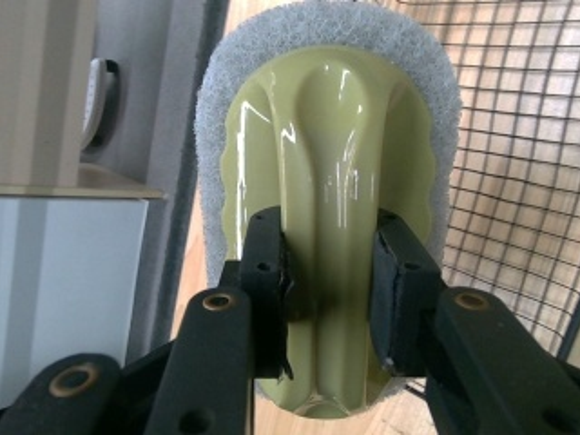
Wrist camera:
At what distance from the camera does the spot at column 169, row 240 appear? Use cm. About 146.8 cm.
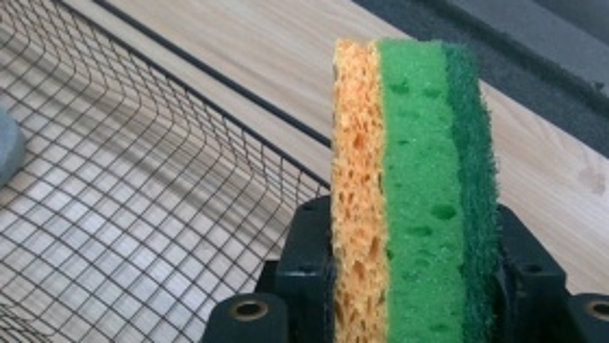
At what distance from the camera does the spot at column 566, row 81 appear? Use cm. About 121.0 cm.
